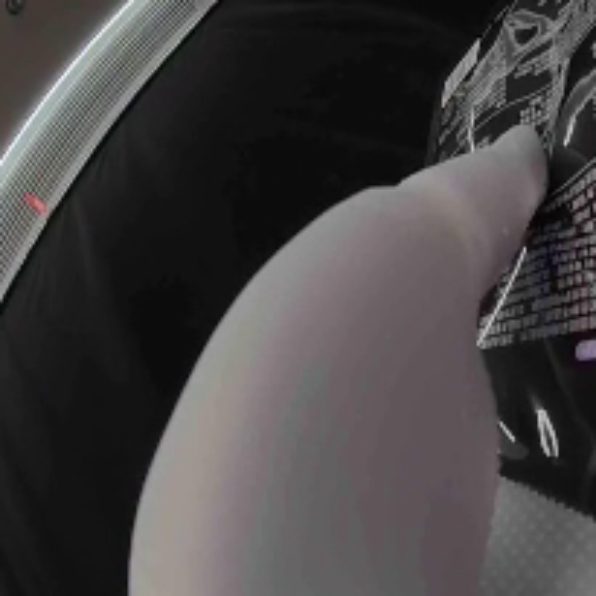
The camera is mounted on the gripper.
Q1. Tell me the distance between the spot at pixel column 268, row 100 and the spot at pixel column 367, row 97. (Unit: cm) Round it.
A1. 27

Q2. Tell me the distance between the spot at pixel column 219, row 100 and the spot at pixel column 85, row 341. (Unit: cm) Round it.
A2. 62

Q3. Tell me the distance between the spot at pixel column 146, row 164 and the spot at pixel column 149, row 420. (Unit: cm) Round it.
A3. 58

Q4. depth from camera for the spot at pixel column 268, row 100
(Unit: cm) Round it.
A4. 100

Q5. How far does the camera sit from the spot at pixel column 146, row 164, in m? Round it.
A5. 1.08

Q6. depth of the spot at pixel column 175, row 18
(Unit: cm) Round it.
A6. 125

